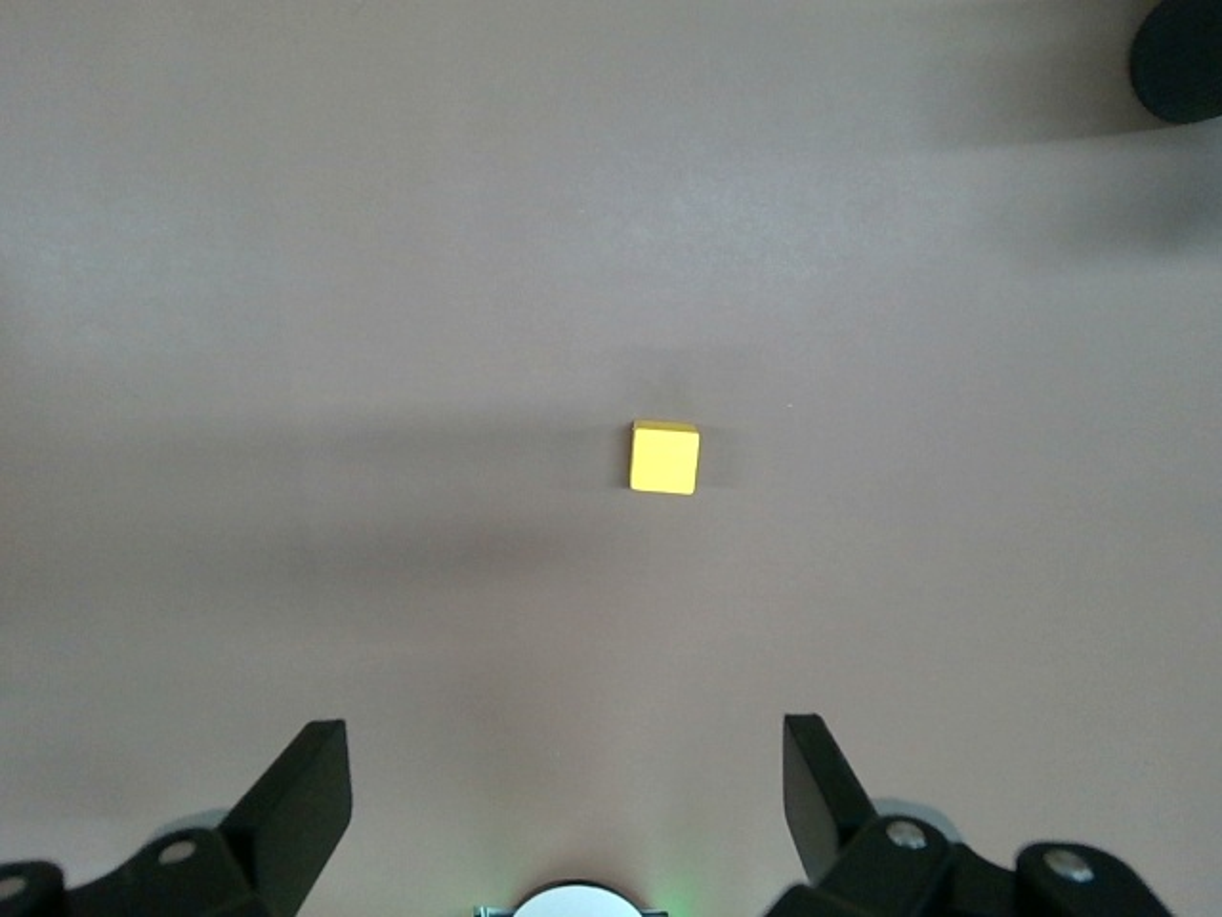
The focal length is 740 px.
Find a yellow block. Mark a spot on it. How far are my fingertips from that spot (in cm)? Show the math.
Where the fingertips would meet: pixel (567, 730), depth ≈ 16.4 cm
Yellow block: pixel (665, 459), depth ≈ 57.1 cm
Ahead = object depth - fingertip depth = 57.1 - 16.4 = 40.7 cm
Right of the fingertips ≈ 4.9 cm
Down from the fingertips ≈ -6.1 cm
Distance = √(ahead² + right² + down²) = √(40.7² + 4.9² + (-6.1)²) = 41.4 cm
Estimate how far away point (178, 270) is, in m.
0.590
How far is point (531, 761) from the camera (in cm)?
67.9
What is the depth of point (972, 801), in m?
0.684
